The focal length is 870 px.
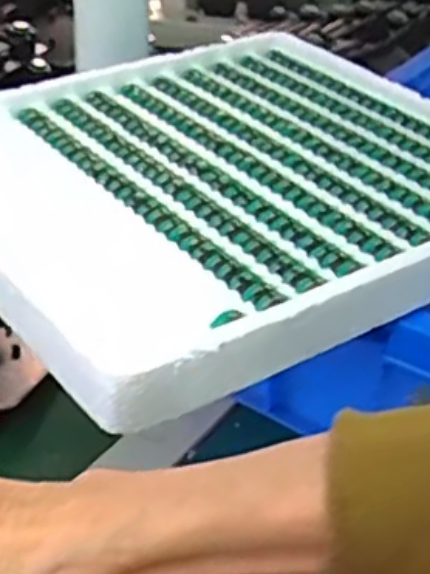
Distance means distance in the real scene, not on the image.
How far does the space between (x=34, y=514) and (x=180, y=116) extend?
0.359 m

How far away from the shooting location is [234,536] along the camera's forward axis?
25.1cm

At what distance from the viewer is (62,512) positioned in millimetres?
253

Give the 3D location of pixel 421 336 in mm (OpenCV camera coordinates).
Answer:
(102, 25, 432)

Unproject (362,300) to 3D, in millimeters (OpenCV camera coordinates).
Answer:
(67, 7, 398)

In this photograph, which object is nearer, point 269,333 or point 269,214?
point 269,333

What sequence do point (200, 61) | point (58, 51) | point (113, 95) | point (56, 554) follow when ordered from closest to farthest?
point (56, 554), point (113, 95), point (200, 61), point (58, 51)

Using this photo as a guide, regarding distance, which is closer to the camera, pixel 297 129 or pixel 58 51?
pixel 297 129

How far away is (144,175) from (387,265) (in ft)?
0.506

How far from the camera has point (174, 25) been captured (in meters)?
1.177

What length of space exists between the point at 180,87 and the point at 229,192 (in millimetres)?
150

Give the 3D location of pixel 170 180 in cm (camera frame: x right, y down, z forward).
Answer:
(-2.5, -6.0, 49.2)

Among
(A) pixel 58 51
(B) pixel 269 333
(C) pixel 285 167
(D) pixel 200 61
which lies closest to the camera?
(B) pixel 269 333

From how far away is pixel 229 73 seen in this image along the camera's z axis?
63.8 centimetres

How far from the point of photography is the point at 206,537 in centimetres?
25.0

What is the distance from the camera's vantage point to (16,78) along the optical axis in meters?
0.801

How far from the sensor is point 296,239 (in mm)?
448

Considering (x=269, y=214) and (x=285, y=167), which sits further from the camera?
(x=285, y=167)

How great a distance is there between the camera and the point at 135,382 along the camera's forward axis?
34.0cm

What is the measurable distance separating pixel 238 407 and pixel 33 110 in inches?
9.03

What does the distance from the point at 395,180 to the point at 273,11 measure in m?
0.725

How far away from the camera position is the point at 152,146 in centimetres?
52.9

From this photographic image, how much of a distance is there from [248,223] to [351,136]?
132mm
